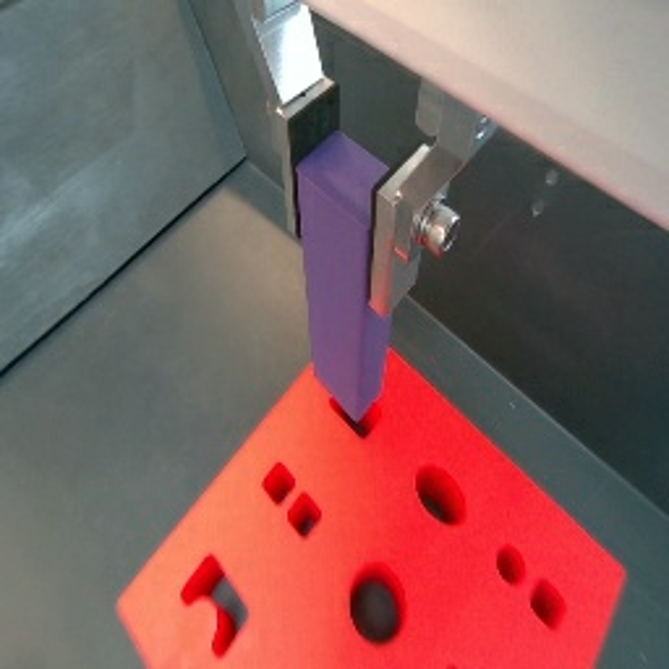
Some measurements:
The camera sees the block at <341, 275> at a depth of one hundred forty-one millimetres.
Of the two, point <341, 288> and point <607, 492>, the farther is point <607, 492>.
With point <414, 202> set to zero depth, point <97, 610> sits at one hundred ninety-two millimetres.
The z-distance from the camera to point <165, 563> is two hundred sixty-four millimetres.
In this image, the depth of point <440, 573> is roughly two hundred fifty-seven millimetres.
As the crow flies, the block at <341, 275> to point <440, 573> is one hundred eighty-seven millimetres.
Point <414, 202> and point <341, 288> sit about forty-five millimetres from each other.
